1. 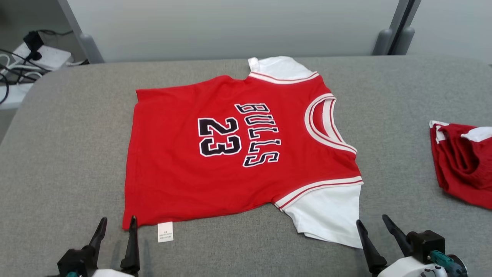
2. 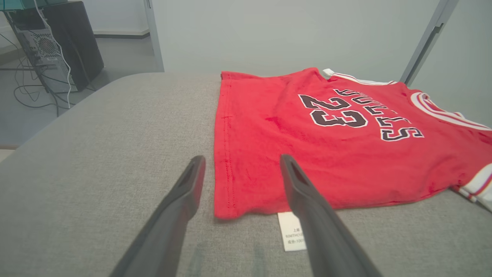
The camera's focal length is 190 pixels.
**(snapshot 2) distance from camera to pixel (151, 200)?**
About 17.6 cm.

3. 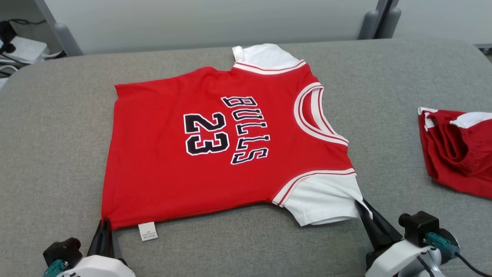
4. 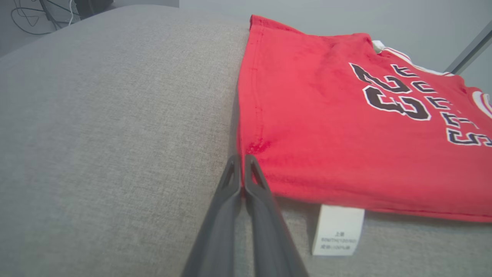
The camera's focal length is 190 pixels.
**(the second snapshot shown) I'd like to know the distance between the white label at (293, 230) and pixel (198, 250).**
8.1 cm or so.

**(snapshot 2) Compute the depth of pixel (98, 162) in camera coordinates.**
Pixel (98, 162) sits about 20.7 cm away.

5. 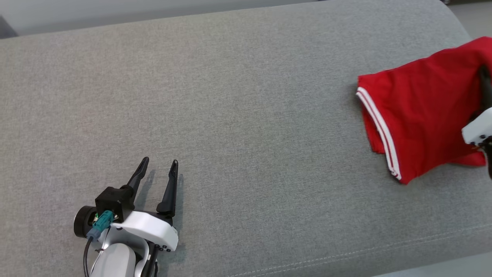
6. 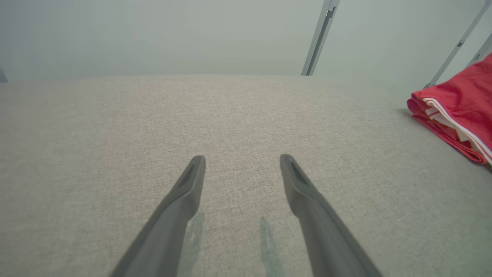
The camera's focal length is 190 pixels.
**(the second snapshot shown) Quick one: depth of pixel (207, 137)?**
Roughly 24.2 cm.

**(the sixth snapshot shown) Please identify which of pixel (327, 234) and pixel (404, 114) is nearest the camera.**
That would be pixel (327, 234).

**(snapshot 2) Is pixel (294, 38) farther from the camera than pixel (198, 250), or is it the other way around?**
Pixel (294, 38) lies farther out.

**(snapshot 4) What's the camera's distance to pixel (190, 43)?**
Somewhere near 23.2 cm.

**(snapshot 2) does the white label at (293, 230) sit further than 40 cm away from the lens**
Nope

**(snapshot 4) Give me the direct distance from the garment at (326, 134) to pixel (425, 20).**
Looks like 72.5 cm.

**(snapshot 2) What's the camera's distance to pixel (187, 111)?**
Around 28.7 cm.

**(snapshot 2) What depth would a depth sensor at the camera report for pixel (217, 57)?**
72.7 cm.

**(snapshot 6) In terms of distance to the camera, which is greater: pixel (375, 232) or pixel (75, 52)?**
Pixel (75, 52) sits farther back.

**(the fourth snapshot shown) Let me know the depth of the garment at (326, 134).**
Its depth is about 15.1 cm.

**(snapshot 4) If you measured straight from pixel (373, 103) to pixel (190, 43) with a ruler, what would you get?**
Best guess: 22.4 cm.

